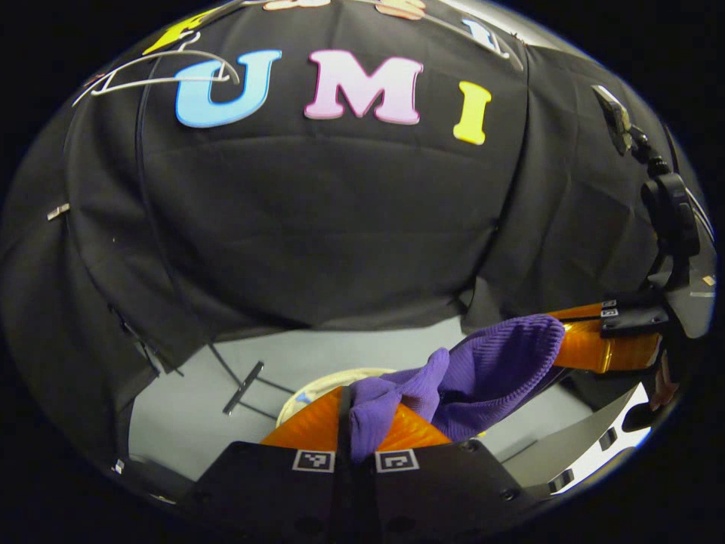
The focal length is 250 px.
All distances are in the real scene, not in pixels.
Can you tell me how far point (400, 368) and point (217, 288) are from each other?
2.579ft

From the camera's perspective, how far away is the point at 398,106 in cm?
53.8

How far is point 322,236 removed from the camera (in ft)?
2.355

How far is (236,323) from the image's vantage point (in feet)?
2.883

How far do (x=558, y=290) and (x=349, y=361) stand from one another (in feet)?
3.183

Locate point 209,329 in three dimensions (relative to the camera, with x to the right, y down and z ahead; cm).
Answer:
(-65.0, 27.5, 85.3)

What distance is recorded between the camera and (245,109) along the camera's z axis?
437mm

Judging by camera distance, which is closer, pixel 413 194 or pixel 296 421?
pixel 296 421

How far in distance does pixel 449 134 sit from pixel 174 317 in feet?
4.138

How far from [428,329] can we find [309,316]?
544 millimetres

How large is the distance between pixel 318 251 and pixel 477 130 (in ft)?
2.471

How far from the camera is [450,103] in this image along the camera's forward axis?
1.855 ft

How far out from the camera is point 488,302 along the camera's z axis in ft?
3.569

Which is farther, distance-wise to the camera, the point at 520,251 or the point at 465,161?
the point at 520,251

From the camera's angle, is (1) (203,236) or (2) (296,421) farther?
(1) (203,236)

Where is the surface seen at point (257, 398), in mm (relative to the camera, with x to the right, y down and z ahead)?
(-390, 542, 730)

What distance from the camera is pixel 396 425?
0.091m

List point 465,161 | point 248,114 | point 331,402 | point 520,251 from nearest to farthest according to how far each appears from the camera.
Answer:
point 331,402
point 248,114
point 465,161
point 520,251

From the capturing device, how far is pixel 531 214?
83.8 centimetres

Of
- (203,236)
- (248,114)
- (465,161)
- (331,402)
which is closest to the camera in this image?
(331,402)

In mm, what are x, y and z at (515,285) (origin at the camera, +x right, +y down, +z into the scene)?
(754, 75, 1016)

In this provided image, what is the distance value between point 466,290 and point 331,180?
88.4 cm

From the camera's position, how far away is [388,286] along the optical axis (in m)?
0.940
